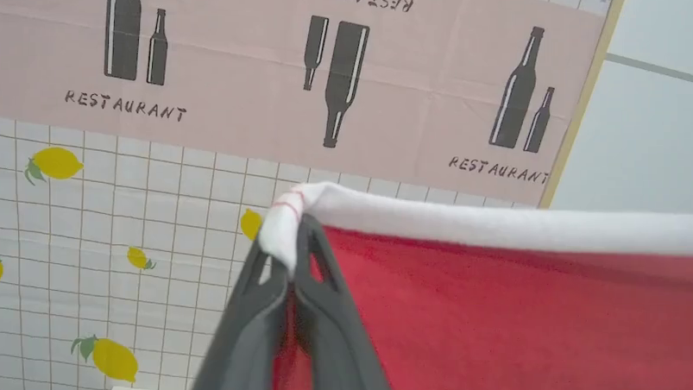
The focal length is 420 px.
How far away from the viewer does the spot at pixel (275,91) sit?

about 604 millimeters

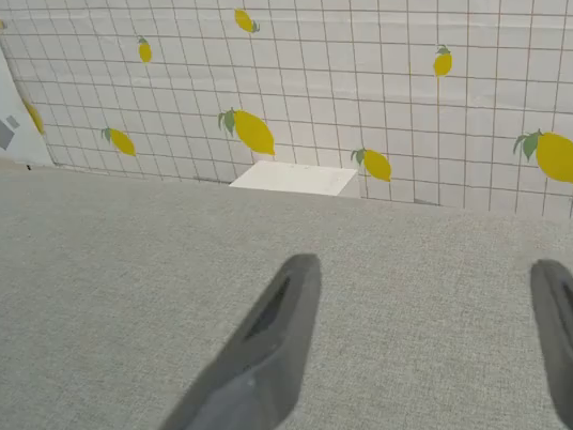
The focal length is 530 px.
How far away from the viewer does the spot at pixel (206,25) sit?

about 1004 millimeters

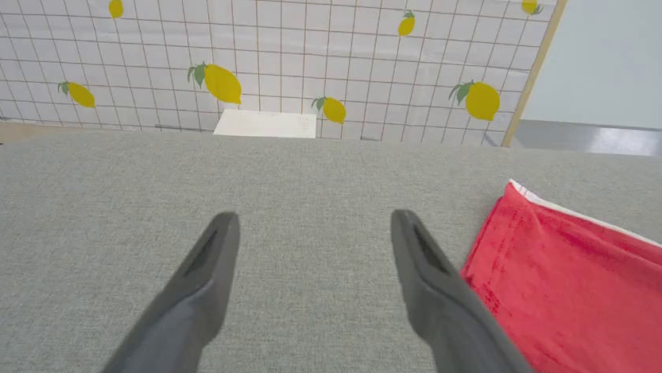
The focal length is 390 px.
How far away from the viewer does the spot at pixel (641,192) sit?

about 365 millimeters

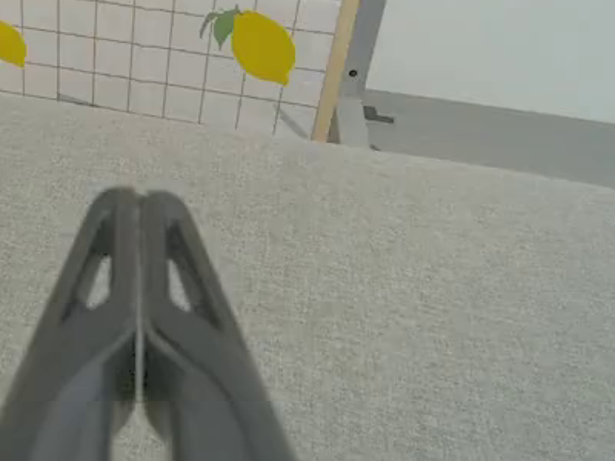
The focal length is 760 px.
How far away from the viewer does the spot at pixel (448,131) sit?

about 1202 millimeters

